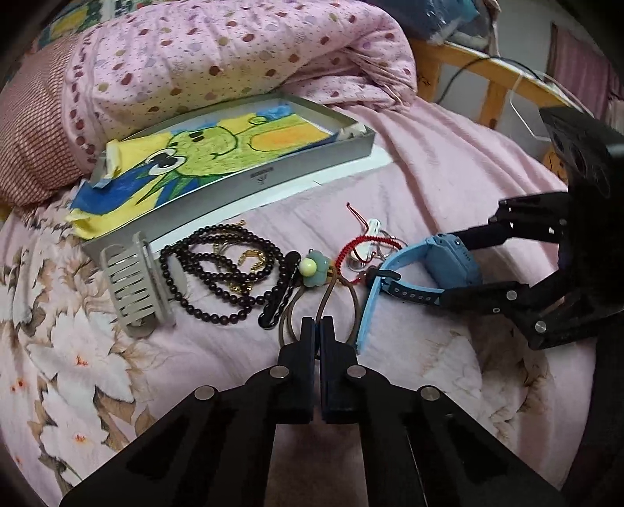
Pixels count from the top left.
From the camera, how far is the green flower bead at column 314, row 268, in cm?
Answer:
Roughly 15.0cm from the viewpoint.
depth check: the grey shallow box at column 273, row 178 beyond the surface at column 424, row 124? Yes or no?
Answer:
no
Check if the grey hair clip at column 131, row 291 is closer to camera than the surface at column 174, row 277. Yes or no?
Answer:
yes
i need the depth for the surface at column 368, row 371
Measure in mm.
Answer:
I'd say 79mm.
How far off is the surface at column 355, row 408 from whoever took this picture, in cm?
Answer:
Somewhere near 6.6cm.
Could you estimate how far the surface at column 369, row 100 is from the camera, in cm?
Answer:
The depth is 38.7cm.
